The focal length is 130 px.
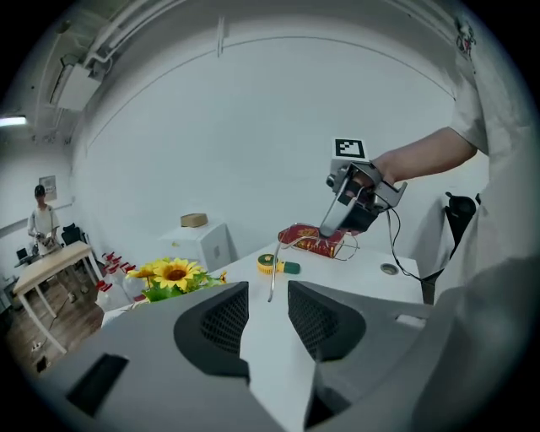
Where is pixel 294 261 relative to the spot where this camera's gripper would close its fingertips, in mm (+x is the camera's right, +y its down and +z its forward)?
(88, 114, 364)

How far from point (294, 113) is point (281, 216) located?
0.64 m

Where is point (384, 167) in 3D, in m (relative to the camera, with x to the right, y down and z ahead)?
(0.210, -0.093, 0.180)

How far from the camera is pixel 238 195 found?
77.8 centimetres

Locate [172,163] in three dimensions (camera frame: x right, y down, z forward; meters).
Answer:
(-0.714, -0.401, 0.761)

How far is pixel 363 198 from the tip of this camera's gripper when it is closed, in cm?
21.0

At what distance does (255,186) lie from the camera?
758 millimetres

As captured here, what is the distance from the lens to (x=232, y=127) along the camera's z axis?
2.227 ft

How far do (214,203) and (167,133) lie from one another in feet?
2.26

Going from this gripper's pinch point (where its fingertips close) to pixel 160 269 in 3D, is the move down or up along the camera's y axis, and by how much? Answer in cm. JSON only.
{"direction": "down", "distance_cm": 4.6}

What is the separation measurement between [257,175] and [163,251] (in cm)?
69.2

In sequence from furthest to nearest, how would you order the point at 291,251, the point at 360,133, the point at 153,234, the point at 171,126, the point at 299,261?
the point at 153,234, the point at 171,126, the point at 360,133, the point at 291,251, the point at 299,261

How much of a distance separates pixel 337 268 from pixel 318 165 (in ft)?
1.88

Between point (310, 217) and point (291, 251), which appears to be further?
point (310, 217)

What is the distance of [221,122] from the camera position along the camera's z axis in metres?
0.67

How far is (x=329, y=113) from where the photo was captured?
609 millimetres

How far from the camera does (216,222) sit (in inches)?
29.90

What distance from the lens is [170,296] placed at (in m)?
0.17

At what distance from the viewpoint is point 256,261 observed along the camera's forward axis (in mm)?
480

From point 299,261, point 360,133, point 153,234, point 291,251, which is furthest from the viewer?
point 153,234

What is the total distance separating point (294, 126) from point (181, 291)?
873mm

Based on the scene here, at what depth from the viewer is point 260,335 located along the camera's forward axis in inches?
8.31

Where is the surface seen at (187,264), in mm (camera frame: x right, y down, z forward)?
(-175, 99, 236)

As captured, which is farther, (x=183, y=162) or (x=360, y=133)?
(x=183, y=162)

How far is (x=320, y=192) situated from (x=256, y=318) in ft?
2.31

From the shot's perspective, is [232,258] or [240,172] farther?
[232,258]

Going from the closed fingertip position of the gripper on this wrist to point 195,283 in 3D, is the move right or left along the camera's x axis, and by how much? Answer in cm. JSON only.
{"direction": "left", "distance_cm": 15.4}
